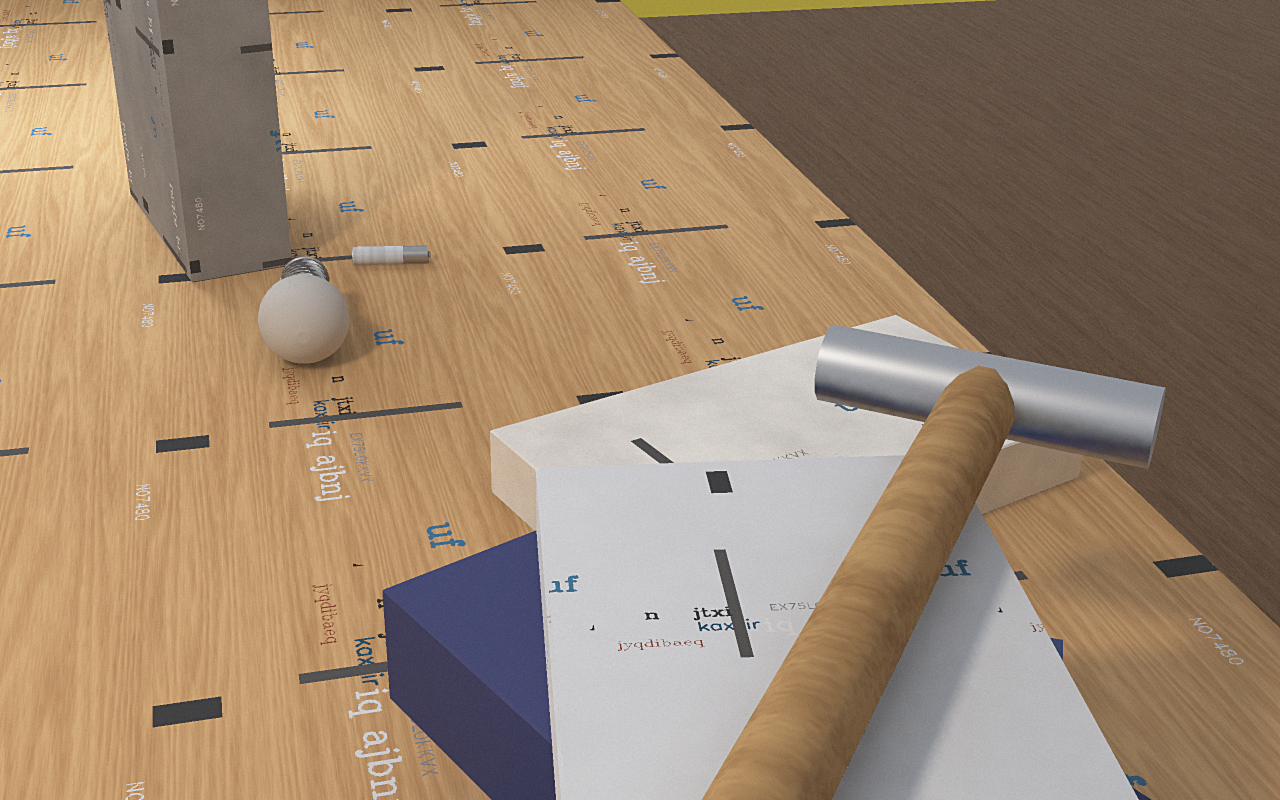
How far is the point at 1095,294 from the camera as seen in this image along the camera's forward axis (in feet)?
10.602

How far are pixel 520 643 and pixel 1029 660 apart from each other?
0.474ft

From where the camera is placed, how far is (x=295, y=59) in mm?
1315

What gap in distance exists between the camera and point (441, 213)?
1004 mm

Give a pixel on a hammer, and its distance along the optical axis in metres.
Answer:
(912, 532), 0.423 metres

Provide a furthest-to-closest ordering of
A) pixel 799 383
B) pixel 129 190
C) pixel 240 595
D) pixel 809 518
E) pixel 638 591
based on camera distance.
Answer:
pixel 129 190, pixel 799 383, pixel 240 595, pixel 809 518, pixel 638 591

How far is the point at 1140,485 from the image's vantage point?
8.356ft

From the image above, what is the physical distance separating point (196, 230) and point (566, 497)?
48.0 centimetres

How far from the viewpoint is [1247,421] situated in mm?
2749

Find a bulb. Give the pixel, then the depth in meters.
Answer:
[303,313], 0.782 meters

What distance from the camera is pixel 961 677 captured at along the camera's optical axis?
40.7 centimetres

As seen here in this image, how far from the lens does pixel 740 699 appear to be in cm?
39.8

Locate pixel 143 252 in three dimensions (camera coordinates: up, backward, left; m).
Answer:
(0.088, -0.938, 0.296)

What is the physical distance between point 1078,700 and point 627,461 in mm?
290

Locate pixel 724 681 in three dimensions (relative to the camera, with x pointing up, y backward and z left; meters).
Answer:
(-0.072, -0.404, -0.022)

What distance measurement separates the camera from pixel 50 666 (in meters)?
0.583

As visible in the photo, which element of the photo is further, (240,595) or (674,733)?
(240,595)

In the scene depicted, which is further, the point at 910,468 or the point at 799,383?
the point at 799,383

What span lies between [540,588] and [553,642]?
2.62 inches
